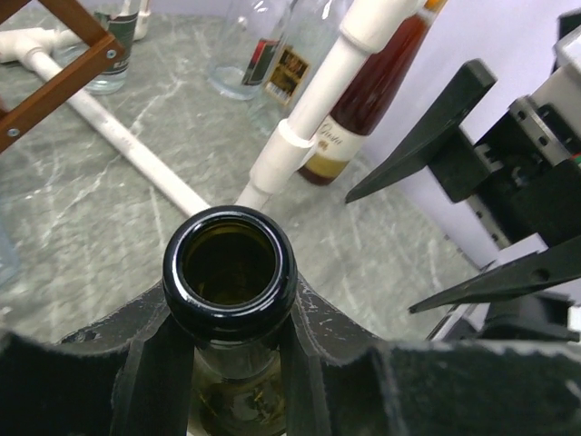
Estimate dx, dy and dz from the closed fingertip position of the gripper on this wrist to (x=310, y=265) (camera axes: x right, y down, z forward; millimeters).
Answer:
(41, 40, 338)

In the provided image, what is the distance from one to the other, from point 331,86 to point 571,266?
184mm

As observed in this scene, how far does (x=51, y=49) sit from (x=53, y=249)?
29.3cm

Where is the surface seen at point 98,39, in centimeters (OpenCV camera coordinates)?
(-15.7, -14.6, 30.7)

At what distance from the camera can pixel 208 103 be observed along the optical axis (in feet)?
1.973

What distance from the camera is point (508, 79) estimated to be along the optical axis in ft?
1.970

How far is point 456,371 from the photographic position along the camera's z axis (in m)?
0.034

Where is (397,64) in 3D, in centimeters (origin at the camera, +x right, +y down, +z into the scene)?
(12.5, -18.2, 47.3)

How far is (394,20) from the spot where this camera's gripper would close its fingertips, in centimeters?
19.4

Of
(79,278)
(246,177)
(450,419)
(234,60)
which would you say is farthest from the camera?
(234,60)

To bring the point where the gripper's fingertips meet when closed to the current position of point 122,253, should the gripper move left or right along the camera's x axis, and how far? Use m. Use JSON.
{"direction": "left", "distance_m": 0.150}

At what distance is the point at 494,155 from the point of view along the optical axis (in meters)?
0.277

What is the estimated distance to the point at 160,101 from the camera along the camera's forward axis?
55.1cm

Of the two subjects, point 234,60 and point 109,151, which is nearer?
point 109,151

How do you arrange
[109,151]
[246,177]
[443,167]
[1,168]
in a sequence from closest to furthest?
[443,167] < [1,168] < [109,151] < [246,177]

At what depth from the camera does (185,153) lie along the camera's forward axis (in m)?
0.507

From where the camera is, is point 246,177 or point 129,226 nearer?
point 129,226

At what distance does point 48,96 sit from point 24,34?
24.3 centimetres

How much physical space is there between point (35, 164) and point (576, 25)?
47.6 cm

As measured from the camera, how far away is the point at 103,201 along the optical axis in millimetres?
404

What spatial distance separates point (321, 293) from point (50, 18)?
22.13 inches

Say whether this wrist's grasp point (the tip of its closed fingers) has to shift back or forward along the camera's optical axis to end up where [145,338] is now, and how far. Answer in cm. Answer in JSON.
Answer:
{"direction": "back", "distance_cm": 7.6}

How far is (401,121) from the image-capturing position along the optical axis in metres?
0.720

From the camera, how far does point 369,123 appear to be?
519 mm

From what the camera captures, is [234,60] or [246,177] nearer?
[246,177]

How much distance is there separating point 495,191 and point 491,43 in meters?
0.419

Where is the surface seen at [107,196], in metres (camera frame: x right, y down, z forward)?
(-0.199, -0.023, 0.411)
